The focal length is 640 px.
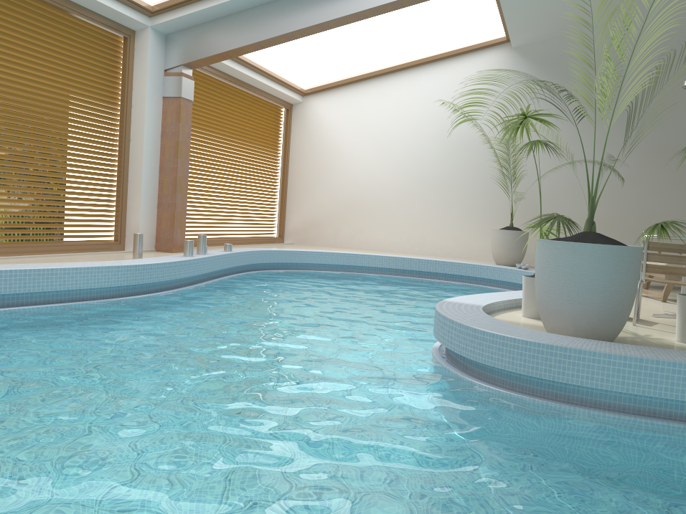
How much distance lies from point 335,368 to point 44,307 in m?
2.92

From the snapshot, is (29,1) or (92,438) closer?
(92,438)

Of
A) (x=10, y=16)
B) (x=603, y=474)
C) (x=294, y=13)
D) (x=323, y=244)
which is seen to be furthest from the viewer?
(x=323, y=244)

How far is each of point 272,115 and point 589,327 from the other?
10.5 meters

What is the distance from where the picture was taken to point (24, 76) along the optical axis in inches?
286

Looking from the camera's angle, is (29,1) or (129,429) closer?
(129,429)

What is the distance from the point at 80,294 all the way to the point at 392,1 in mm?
5065

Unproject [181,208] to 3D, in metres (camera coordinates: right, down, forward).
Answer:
(-2.32, -0.70, 9.16)

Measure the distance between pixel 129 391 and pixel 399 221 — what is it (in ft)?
33.4

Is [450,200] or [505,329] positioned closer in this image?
[505,329]

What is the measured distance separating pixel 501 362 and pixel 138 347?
7.71ft

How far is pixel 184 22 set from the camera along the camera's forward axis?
8.65 metres

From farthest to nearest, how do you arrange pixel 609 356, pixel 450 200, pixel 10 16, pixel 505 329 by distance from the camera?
pixel 450 200
pixel 10 16
pixel 505 329
pixel 609 356

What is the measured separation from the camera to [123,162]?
869 centimetres

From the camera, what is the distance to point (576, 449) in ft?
9.32

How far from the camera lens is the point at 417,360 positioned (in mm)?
4424

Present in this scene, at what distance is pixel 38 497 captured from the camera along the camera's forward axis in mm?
2058

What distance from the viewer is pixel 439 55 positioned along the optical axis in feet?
41.1

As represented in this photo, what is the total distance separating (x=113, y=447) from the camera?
2.51 metres

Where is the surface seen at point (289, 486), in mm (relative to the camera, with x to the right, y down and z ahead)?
(-189, 814, 2260)

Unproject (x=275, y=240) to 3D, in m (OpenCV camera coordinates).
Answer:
(-1.43, -0.35, 13.49)

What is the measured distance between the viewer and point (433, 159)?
1279cm

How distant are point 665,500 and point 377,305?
15.5 feet
